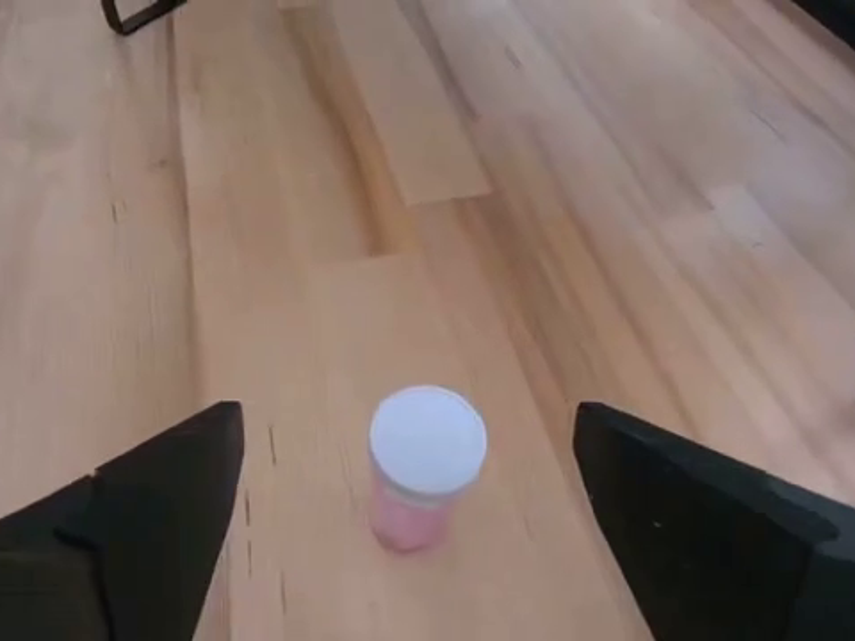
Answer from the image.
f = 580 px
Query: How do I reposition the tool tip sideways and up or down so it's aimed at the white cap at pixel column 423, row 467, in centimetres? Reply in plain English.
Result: Correction is 0.3 centimeters to the right and 1.7 centimeters down.
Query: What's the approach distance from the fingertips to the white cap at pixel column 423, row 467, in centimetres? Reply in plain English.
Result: 0.9 centimeters along the approach axis.
